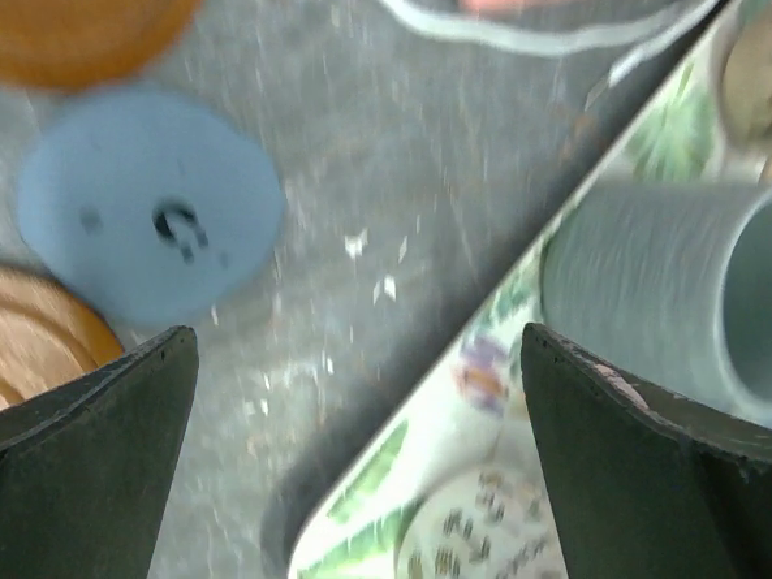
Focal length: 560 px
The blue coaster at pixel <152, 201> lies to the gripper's left.
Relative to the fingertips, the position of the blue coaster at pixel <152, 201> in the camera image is higher.
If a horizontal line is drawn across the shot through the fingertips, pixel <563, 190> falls above it.
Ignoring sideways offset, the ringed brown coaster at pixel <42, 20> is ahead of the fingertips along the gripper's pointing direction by 3.6 inches.
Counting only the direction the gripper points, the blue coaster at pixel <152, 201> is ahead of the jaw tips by 2.6 inches.
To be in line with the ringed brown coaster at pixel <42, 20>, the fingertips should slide 3.9 inches to the left.
